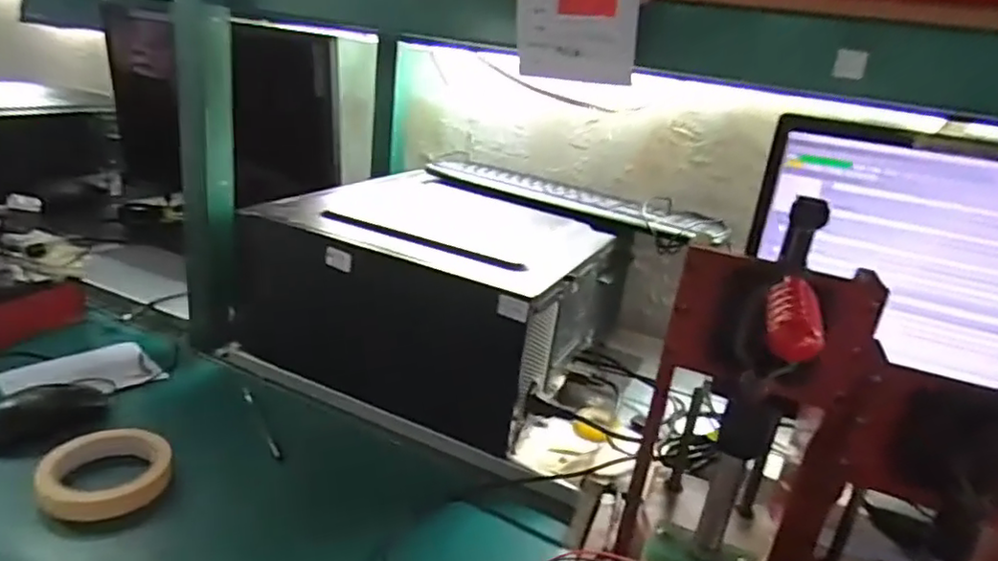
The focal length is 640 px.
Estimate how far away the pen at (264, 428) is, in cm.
69.4
